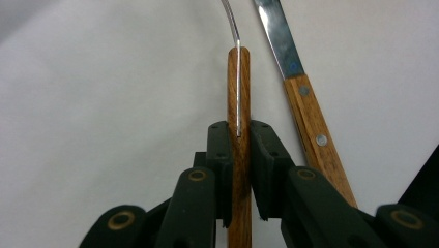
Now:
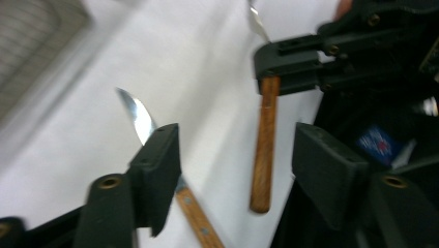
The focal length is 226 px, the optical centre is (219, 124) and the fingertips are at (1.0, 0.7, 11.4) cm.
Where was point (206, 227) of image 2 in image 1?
[324, 135]
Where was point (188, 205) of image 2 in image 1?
[304, 96]
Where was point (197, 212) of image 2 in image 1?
[314, 110]
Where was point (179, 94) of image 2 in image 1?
out of view
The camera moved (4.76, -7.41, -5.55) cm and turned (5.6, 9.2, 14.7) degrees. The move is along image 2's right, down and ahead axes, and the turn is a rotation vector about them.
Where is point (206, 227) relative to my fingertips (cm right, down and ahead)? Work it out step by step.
In image 1: (324, 135)
Lens distortion: small
Without the rotation = (324, 135) rotated by (-5.6, -9.2, -14.7) degrees = (285, 135)
Parallax in y = 135 − 227 = -92 px
Pixels from centre = 135 − 124 = 11 px
Depth = (focal length × move down − pixels from centre × move ahead) / parallax = (226 × (-7.41) − 11 × (-5.55)) / (-92) = (-1674.66 − (-61.05)) / (-92) = -1613.61 / (-92) = 17.5 cm
Right of the camera = (x − centre x) × depth / focal length = (206 − 219) × 17.5 / 226 = -1.0 cm
Down from the camera = (y − centre y) × depth / focal length = (227 − 124) × 17.5 / 226 = 8.0 cm
Offset = (right, down, depth) − fingertips = (-1.0, 8.0, 17.5) − (1.0, 0.7, 11.4) = (-2.0, 7.3, 6.1) cm
Would closing now pinch that exact spot? no
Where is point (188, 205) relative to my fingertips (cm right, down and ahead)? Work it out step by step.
In image 1: (304, 96)
Lens distortion: small
Without the rotation = (304, 96) rotated by (-5.6, -9.2, -14.7) degrees = (258, 104)
Parallax in y = 104 − 205 = -101 px
Pixels from centre = 104 − 124 = -20 px
Depth = (focal length × move down − pixels from centre × move ahead) / parallax = (226 × (-7.41) − (-20) × (-5.55)) / (-101) = (-1674.66 − 111) / (-101) = -1785.66 / (-101) = 17.7 cm
Right of the camera = (x − centre x) × depth / focal length = (188 − 219) × 17.7 / 226 = -2.4 cm
Down from the camera = (y − centre y) × depth / focal length = (205 − 124) × 17.7 / 226 = 6.3 cm
Offset = (right, down, depth) − fingertips = (-2.4, 6.3, 17.7) − (1.0, 0.7, 11.4) = (-3.4, 5.6, 6.3) cm
Would closing now pinch that exact spot? no
